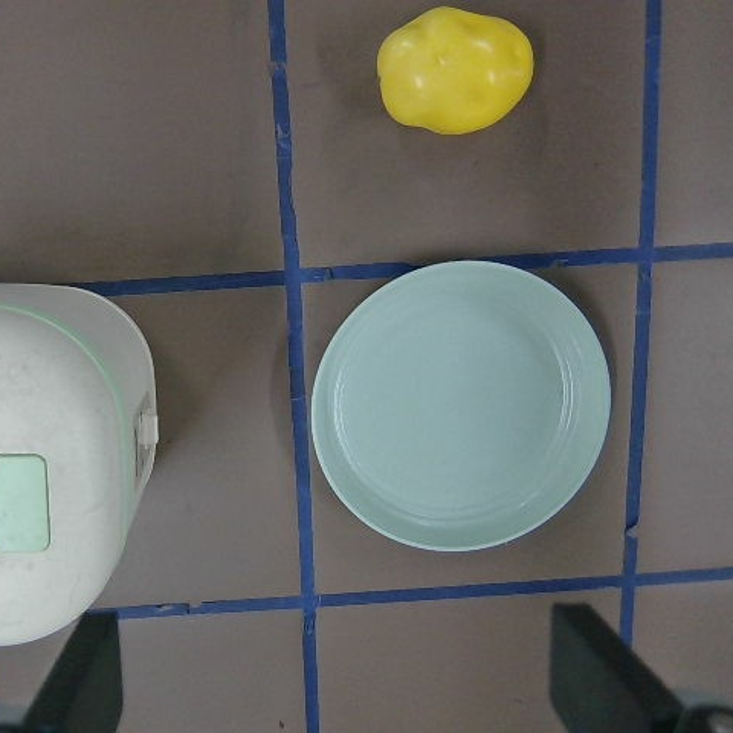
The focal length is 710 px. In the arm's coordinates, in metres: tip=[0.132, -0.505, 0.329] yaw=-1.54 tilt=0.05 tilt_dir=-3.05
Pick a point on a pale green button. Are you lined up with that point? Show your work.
Pale green button: pixel (16, 474)
Spot straight below the gripper: (295, 380)
Offset right in the image ≈ -0.125 m
Offset up in the image ≈ -0.007 m
Image right, in the arm's axes = (cos(yaw), sin(yaw)) = (cos(-1.54), sin(-1.54)) = (0.031, -1.000)
Image up, in the arm's axes = (-sin(yaw), cos(yaw)) = (1.000, 0.031)
Move = offset right * image right + offset up * image up = -0.125 * (0.031, -1.000) + (-0.007) * (1.000, 0.031) = (-0.011, 0.125) m
Target = tip + move = (0.132, -0.505) + (-0.011, 0.125) = (0.121, -0.380) m
Distance to move = sqrt((-0.011)^2 + 0.125^2) = 0.125 m
Lined up (within 0.02 m)? 0.125 >= 0.02, so no
